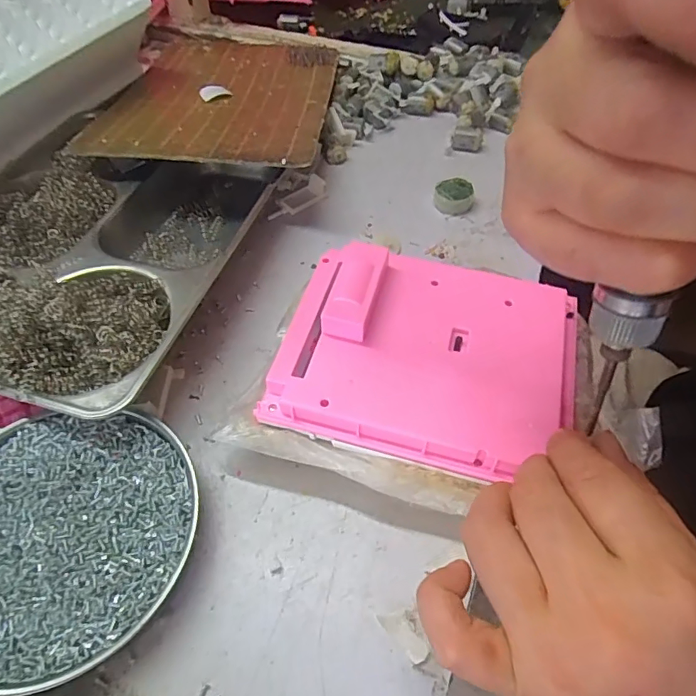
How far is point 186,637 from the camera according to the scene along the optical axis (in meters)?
0.24

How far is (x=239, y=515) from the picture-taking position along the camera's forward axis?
276mm

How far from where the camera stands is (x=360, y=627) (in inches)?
9.59

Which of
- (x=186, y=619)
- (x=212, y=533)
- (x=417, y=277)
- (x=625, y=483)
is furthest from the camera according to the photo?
(x=417, y=277)

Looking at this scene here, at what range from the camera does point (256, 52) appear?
0.56 m

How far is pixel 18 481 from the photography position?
10.45 inches

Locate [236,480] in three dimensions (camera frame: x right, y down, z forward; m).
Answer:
(-0.064, 0.076, 0.289)

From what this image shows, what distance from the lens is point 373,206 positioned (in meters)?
0.44

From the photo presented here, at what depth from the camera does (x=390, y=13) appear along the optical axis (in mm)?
688

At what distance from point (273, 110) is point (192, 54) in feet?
0.59

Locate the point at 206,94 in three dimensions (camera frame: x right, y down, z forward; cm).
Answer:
(-13.5, -24.1, 47.9)

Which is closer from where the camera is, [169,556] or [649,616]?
[649,616]

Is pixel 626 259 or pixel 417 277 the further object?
pixel 417 277

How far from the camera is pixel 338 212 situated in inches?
17.08

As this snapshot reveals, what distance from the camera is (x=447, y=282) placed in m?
0.30

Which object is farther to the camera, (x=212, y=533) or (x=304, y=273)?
(x=304, y=273)

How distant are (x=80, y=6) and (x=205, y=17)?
223 millimetres

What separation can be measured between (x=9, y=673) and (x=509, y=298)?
30.3 centimetres

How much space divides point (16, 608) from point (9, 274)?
0.678 feet

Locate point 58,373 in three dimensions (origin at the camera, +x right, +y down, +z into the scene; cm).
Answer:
(-16.3, 1.4, 28.3)

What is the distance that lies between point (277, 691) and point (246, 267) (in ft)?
0.91

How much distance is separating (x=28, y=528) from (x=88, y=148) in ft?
0.93

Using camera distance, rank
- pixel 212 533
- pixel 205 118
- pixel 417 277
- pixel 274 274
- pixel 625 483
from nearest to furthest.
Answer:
pixel 625 483
pixel 212 533
pixel 417 277
pixel 274 274
pixel 205 118
